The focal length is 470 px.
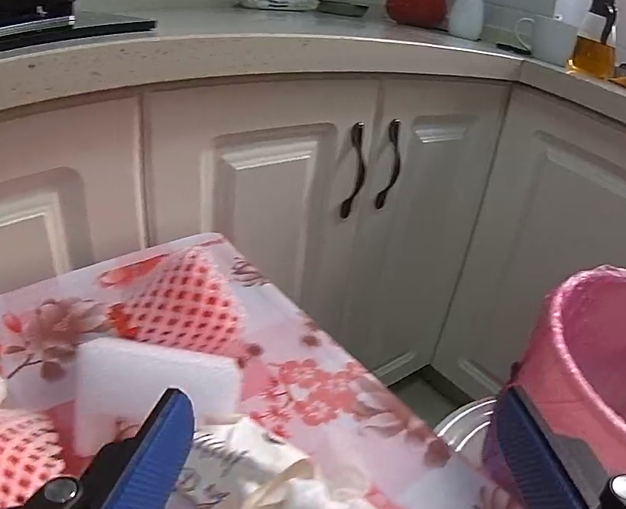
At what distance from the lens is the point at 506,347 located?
2.771ft

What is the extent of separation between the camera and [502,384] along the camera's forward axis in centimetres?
87.2

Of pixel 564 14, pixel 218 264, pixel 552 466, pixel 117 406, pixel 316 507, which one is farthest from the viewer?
pixel 564 14

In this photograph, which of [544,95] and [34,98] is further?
[544,95]

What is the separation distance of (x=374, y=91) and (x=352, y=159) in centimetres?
9.0

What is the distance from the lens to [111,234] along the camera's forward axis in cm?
42.7

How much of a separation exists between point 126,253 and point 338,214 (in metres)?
0.281

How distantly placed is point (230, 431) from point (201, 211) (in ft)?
0.994

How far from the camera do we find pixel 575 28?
0.702m

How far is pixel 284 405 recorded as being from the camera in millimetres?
296

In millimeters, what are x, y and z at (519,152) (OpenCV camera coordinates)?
(345, -176, 721)

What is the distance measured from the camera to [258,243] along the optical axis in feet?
1.814

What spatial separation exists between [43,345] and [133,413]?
150mm

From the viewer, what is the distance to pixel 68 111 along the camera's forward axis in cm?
34.2

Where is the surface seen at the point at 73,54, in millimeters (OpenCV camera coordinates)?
(-183, -152, 297)

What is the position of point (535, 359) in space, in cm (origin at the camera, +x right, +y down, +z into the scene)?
(15.1, 7.0, 28.7)

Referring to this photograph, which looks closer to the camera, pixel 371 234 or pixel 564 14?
pixel 371 234

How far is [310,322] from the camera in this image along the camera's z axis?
1.215ft

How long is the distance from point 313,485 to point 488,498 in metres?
0.122

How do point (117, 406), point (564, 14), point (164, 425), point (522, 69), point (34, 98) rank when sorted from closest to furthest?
point (164, 425) < point (117, 406) < point (34, 98) < point (522, 69) < point (564, 14)

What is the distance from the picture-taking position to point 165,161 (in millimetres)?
426

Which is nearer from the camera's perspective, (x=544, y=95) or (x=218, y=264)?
(x=218, y=264)

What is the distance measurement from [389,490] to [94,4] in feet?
3.045
